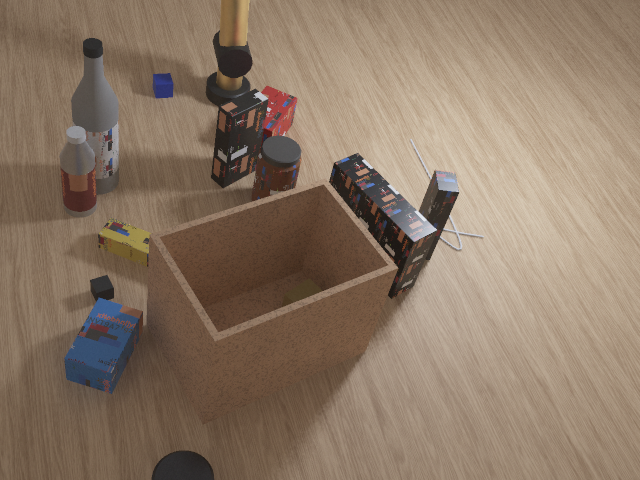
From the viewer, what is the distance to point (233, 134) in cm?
142.9

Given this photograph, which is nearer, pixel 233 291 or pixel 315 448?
pixel 315 448

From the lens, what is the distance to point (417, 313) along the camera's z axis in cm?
140.6

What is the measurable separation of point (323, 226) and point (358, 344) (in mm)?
199

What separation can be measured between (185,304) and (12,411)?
31.1 cm

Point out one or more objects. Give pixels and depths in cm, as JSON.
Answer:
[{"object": "cube", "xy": [163, 85], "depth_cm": 164.0}]

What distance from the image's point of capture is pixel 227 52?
1575mm

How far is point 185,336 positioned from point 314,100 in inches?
30.64

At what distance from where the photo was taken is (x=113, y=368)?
1161 mm

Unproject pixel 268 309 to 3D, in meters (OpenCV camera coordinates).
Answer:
(-0.087, 0.117, 1.350)

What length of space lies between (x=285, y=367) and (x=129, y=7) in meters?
1.049

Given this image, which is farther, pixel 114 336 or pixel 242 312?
pixel 242 312

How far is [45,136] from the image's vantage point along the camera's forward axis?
1529mm

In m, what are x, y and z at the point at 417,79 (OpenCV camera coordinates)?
(0.227, -0.374, 1.868)

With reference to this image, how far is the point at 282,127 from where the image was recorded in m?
1.608

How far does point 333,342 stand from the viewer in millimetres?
1236

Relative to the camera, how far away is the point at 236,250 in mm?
1259

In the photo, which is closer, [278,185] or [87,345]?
[87,345]
